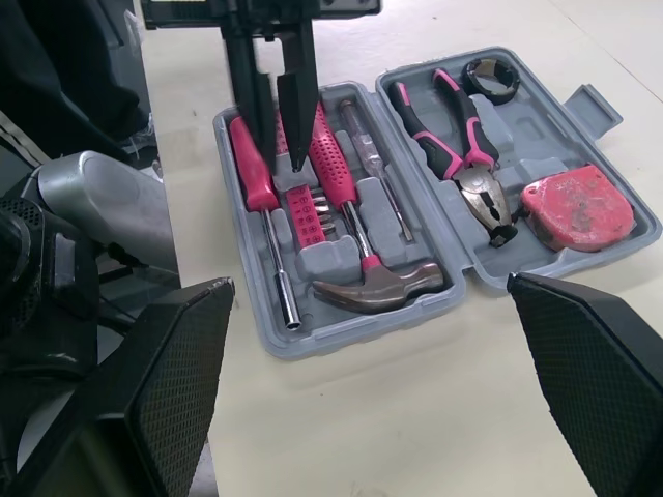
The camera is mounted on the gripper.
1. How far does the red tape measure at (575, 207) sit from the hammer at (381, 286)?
133 mm
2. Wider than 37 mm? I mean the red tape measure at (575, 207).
yes
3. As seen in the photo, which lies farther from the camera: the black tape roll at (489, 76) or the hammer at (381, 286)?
the black tape roll
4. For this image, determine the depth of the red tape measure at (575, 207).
254 mm
